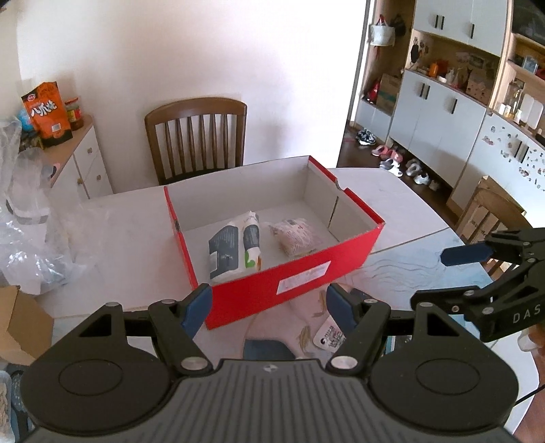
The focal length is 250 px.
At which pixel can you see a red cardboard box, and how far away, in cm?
(259, 290), 30.2 cm

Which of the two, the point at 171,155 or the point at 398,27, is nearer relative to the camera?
the point at 171,155

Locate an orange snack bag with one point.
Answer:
(48, 116)

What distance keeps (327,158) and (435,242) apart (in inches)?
42.06

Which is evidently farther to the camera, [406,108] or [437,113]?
[406,108]

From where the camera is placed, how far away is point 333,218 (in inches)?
18.13

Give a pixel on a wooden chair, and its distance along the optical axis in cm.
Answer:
(198, 136), 111.4 cm

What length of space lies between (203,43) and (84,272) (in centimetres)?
96.0

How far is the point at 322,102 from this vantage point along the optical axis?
1.191m

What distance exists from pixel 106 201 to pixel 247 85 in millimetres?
827

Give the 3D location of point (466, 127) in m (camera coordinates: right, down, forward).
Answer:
(1.605, -0.811, 1.496)

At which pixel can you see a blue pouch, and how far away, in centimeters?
[269, 349], 31.5 centimeters

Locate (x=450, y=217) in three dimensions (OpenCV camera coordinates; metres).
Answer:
(1.552, -0.089, 1.792)

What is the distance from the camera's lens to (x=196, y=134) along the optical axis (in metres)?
1.103

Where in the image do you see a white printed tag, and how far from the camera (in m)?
(329,336), 0.323 m

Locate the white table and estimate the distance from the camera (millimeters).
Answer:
(402, 201), 586 millimeters

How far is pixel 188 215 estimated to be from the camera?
17.29 inches

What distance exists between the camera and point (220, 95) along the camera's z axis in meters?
1.023

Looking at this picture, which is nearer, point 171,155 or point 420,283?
point 420,283

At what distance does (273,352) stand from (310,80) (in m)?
1.187

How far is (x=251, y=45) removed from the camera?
2.922 ft

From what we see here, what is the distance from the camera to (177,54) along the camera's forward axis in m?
0.826

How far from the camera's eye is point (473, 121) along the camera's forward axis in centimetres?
141.3
